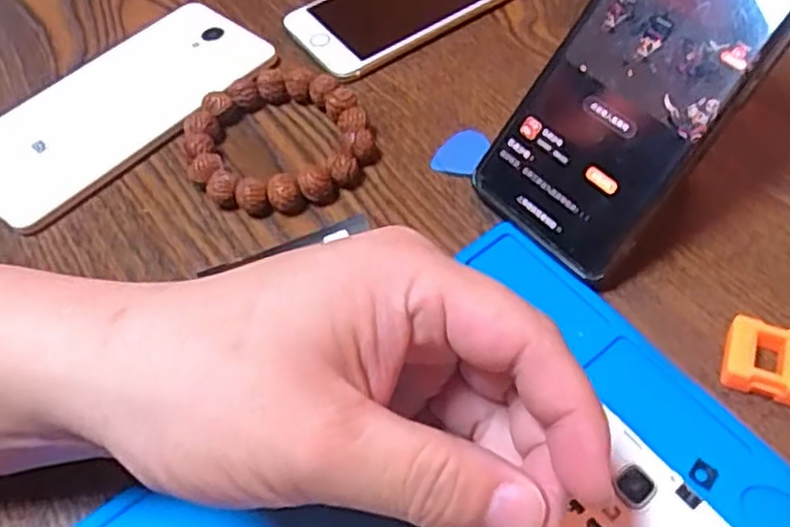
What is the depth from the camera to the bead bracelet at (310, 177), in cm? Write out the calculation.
Edge pixels: (182, 143), (378, 143)
Actual size parallel to the image plane ≈ 9.2 cm
Apparent size = 378 − 182 = 196 px
Focal length ≈ 730 px
Depth = focal length × actual size / apparent size = 730 × 9.2 / 196 = 34.3 cm
